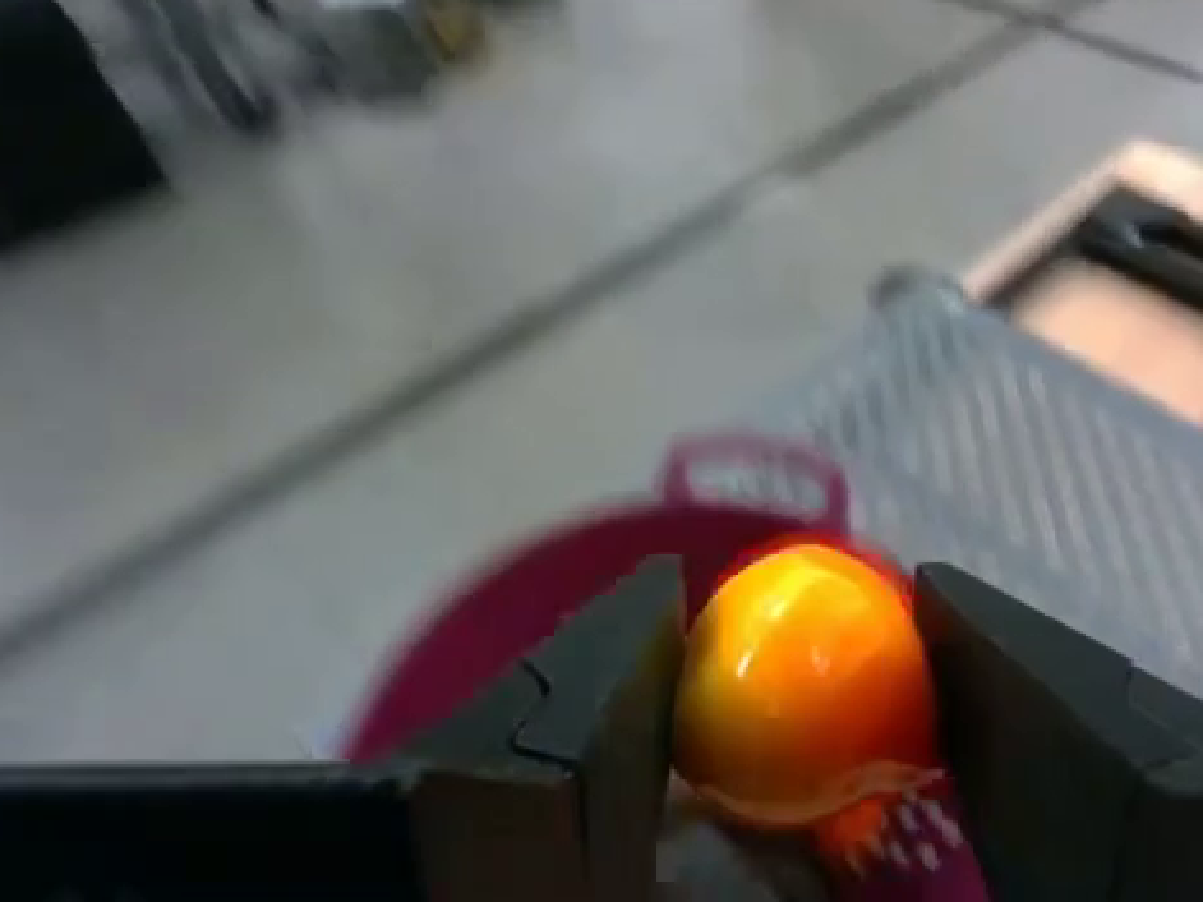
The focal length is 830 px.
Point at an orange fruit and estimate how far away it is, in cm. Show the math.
Pixel: (805, 686)
Opposite edges: (751, 563), (834, 812)
Span in pixels = √((834 - 751)² + (812 - 563)²) = 262 px
Physical span ≈ 2.7 cm
Distance = focal length · physical span / span in pixels = 830 · 2.7 / 262 = 8.6 cm
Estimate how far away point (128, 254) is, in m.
2.137
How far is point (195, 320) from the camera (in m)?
1.951
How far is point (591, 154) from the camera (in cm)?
231.4
